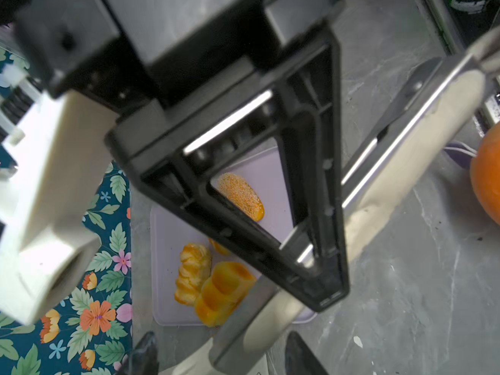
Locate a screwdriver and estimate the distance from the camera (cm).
I don't see any screwdriver in this image.
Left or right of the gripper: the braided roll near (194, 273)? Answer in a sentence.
That's left.
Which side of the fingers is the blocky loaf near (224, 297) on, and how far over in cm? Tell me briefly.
For the blocky loaf near (224, 297): 0.7 cm right.
